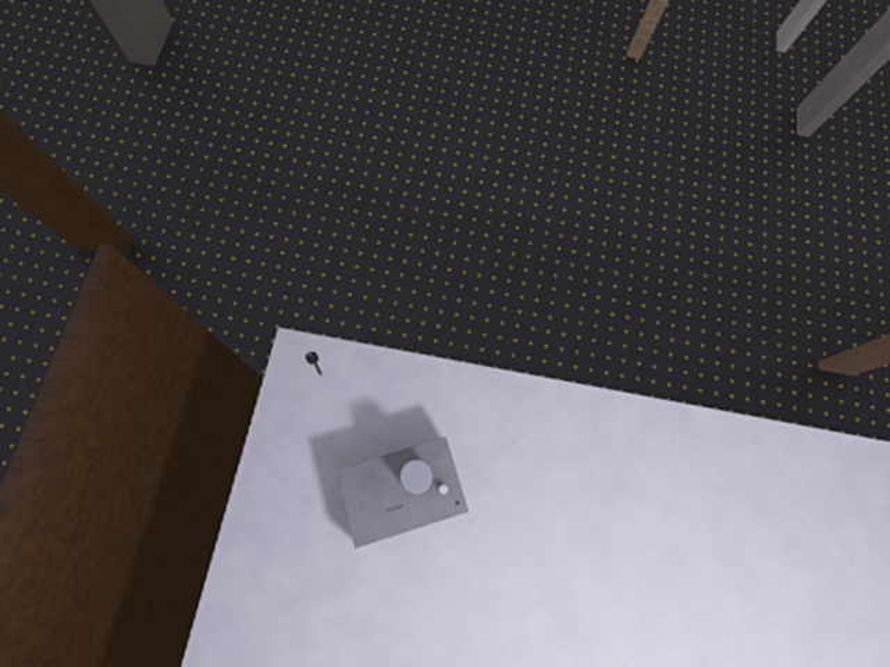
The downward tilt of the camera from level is 72°.
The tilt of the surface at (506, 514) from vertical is 90°.
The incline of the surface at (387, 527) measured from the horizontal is 0°.
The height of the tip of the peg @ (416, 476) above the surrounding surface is 57mm.
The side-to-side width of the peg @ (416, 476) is 51mm.
